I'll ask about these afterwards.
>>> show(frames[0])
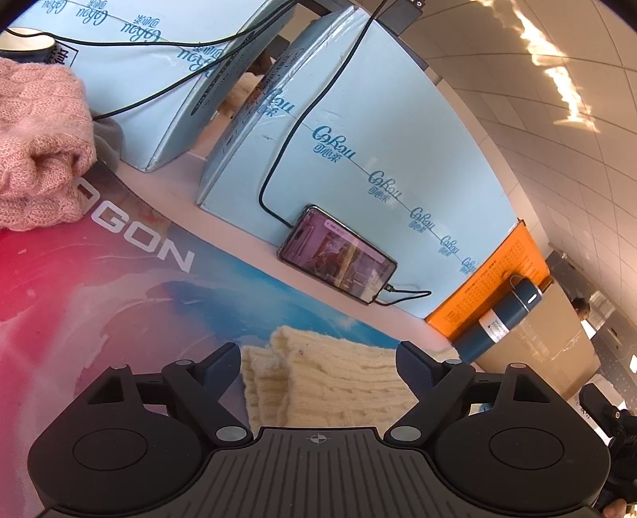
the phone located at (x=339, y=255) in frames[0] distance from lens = 374 millimeters
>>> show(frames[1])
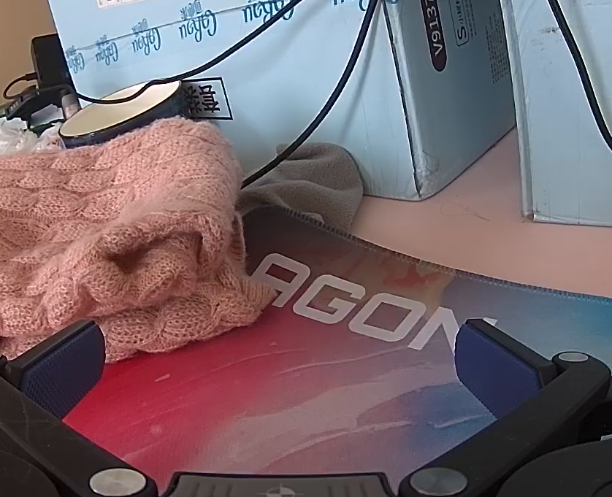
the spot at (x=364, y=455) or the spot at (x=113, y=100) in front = the spot at (x=364, y=455)
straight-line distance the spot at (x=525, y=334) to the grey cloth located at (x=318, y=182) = 173 millimeters
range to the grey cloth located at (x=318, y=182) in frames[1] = 341 millimeters
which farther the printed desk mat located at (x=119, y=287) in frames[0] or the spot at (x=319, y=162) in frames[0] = the spot at (x=319, y=162) in frames[0]
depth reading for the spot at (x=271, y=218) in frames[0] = 337 millimeters
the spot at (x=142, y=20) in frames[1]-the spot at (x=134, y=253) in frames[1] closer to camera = the spot at (x=134, y=253) in frames[1]
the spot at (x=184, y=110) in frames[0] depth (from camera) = 249 millimeters
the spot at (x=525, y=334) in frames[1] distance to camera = 211 millimeters
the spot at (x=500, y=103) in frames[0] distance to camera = 2647 millimeters
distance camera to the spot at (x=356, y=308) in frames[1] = 255 millimeters
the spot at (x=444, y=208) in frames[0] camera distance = 398 millimeters
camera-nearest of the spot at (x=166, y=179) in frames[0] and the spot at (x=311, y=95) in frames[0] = the spot at (x=311, y=95) in frames[0]
